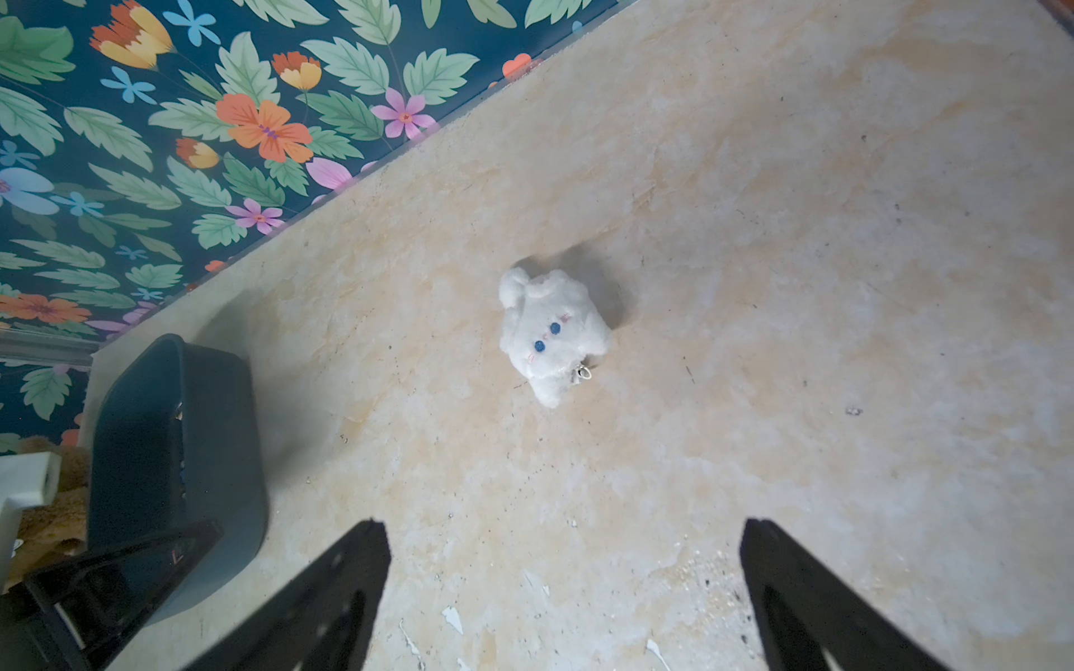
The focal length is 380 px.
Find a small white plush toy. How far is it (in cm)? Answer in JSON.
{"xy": [554, 325], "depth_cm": 24.4}
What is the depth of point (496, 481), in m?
0.277
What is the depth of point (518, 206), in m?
0.329
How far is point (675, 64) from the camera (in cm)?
29.9
